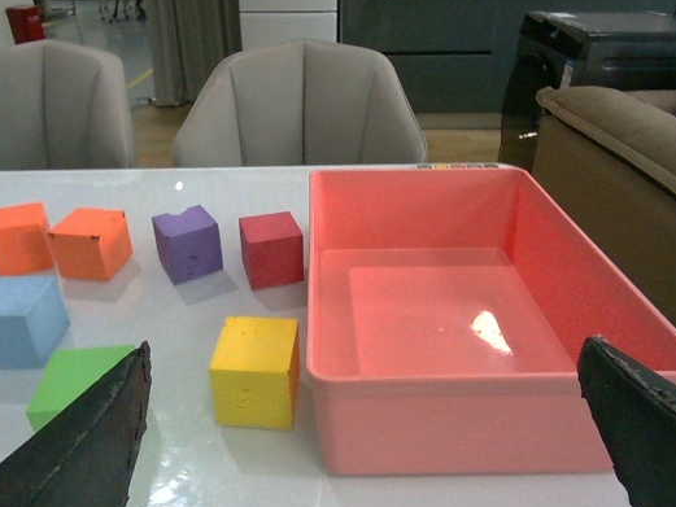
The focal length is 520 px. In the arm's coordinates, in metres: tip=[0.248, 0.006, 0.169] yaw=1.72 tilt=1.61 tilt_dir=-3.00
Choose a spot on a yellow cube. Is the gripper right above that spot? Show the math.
Yellow cube: pixel (253, 370)
Going straight down, the gripper lands: below the image
Offset right in the image ~ -0.049 m
Offset up in the image ~ 0.213 m
Image right, in the arm's axes = (cos(yaw), sin(yaw)) = (cos(1.72), sin(1.72)) = (-0.149, 0.989)
Image up, in the arm's axes = (-sin(yaw), cos(yaw)) = (-0.989, -0.149)
Move = offset right * image right + offset up * image up = -0.049 * (-0.149, 0.989) + 0.213 * (-0.989, -0.149) = (-0.203, -0.080) m
Target = tip + move = (0.248, 0.006) + (-0.203, -0.080) = (0.045, -0.074) m
Length of the move = sqrt((-0.203)**2 + (-0.080)**2) = 0.218 m
Lined up (within 0.02 m)? 0.218 >= 0.02, so no
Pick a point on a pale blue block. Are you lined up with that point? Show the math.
Pale blue block: pixel (17, 323)
Going straight down, the gripper lands: below the image
Offset right in the image ~ -0.258 m
Offset up in the image ~ 0.280 m
Image right, in the arm's axes = (cos(yaw), sin(yaw)) = (cos(1.72), sin(1.72)) = (-0.149, 0.989)
Image up, in the arm's axes = (-sin(yaw), cos(yaw)) = (-0.989, -0.149)
Move = offset right * image right + offset up * image up = -0.258 * (-0.149, 0.989) + 0.280 * (-0.989, -0.149) = (-0.238, -0.297) m
Target = tip + move = (0.248, 0.006) + (-0.238, -0.297) = (0.010, -0.291) m
Length of the move = sqrt((-0.238)**2 + (-0.297)**2) = 0.381 m
Lined up (within 0.02 m)? 0.381 >= 0.02, so no
